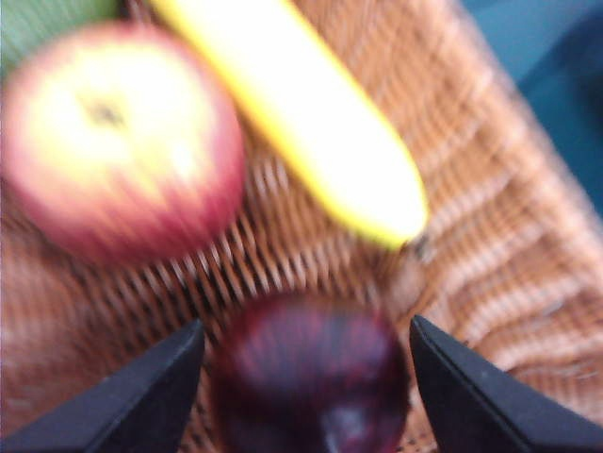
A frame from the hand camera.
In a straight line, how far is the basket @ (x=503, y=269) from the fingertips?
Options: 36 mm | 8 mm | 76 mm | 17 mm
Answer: 76 mm
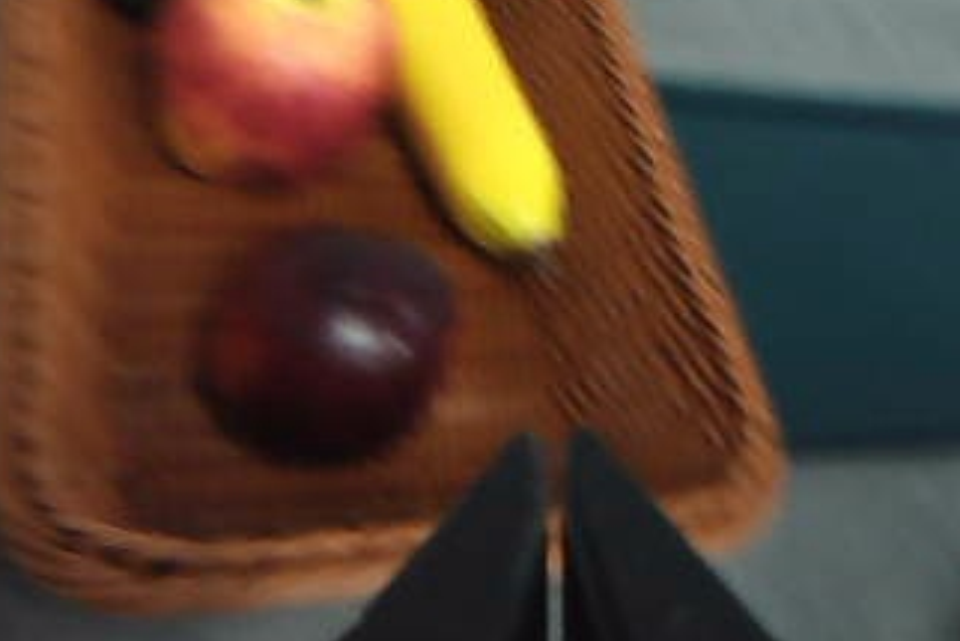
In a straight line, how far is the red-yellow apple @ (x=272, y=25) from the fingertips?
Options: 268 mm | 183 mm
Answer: 268 mm
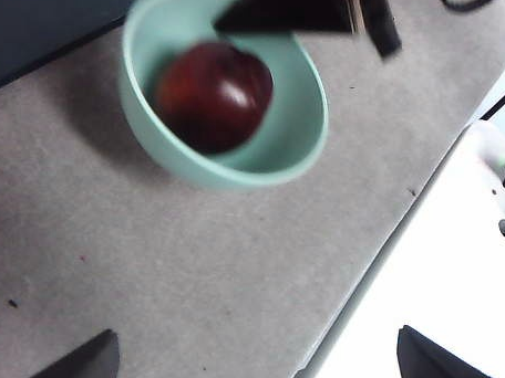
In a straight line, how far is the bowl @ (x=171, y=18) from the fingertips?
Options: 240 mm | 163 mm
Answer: 240 mm
